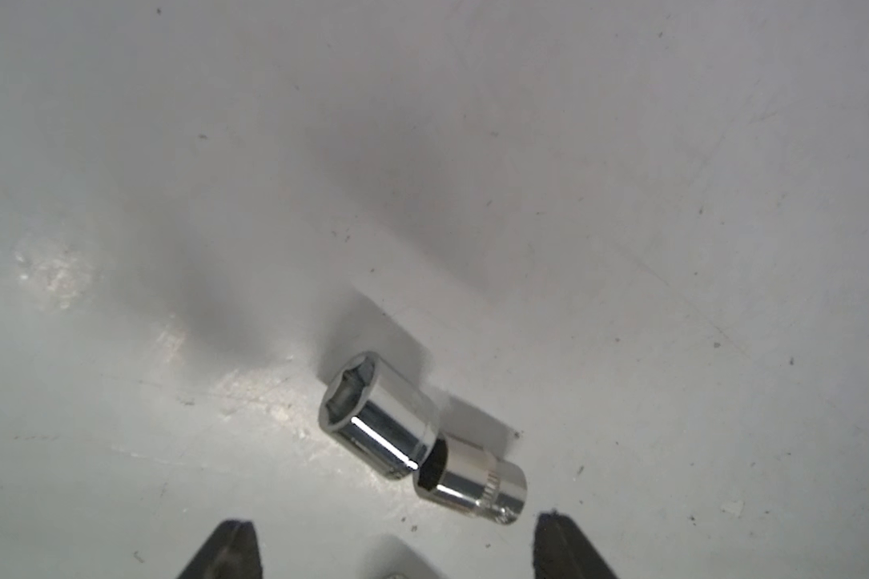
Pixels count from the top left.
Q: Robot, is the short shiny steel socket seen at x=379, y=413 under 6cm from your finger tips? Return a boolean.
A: true
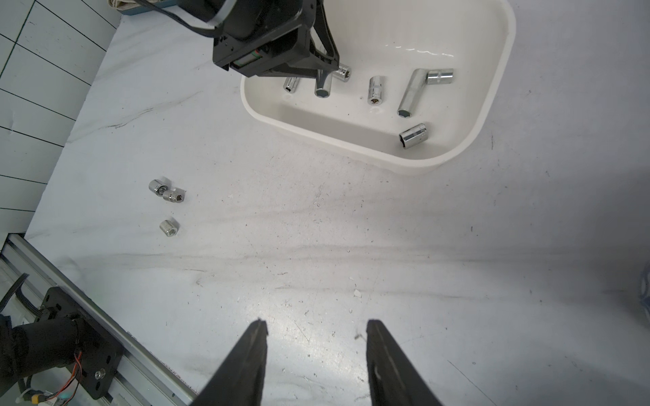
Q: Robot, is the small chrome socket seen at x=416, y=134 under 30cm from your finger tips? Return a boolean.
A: true
